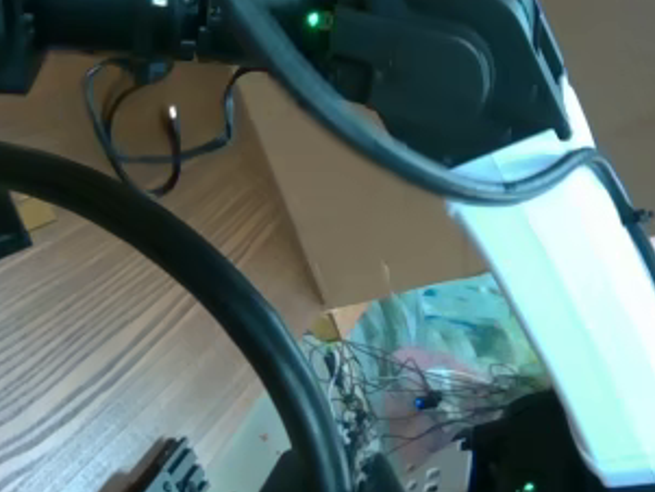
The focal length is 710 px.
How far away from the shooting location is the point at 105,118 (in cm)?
69.8

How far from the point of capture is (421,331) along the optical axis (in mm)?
2554

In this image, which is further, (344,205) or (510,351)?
(510,351)

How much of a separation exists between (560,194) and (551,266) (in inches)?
1.22

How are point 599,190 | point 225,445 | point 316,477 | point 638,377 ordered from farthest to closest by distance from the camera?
point 225,445 → point 638,377 → point 599,190 → point 316,477

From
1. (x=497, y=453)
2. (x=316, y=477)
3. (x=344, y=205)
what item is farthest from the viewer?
(x=344, y=205)

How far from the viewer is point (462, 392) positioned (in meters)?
2.58

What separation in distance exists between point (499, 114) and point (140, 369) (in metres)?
0.52

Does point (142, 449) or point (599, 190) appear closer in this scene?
point (599, 190)

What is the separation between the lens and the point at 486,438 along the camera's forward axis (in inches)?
15.54

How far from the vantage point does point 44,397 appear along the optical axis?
567 mm

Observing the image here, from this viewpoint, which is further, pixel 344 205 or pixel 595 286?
pixel 344 205

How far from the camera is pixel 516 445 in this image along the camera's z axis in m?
0.38

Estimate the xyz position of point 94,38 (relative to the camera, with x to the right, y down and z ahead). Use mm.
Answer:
(-79, -71, 239)

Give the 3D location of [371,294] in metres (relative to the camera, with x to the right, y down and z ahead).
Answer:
(0.061, 0.068, 0.987)

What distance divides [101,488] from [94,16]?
1.558 feet

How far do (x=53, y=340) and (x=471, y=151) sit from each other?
1.482 ft

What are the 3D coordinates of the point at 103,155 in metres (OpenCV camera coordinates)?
(-0.216, -0.088, 0.685)

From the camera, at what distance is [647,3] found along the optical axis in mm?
736

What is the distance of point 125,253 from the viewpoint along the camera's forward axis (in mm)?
684

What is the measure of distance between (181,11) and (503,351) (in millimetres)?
2365

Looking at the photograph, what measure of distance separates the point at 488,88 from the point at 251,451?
0.65 metres

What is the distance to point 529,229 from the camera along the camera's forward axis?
26.9 cm
